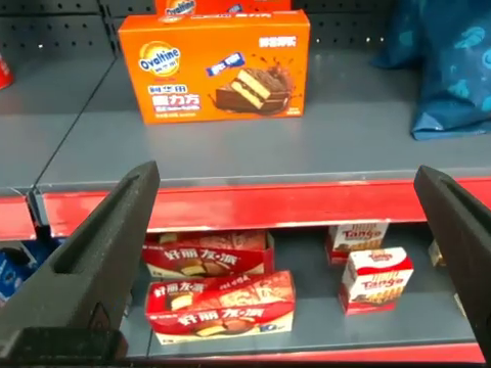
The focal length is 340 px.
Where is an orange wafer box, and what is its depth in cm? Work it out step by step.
Pixel: (213, 62)
Opposite edges: (128, 70), (307, 64)
Size in the image = sqrt((307 - 128)^2 + (70 - 64)^2) = 179 px
Physical size ≈ 17.8 cm
Depth = focal length * physical size / size in the image = 340 * 17.8 / 179 = 33.8 cm
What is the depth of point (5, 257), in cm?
58.1
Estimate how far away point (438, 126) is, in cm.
34.5
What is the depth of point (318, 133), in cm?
36.6
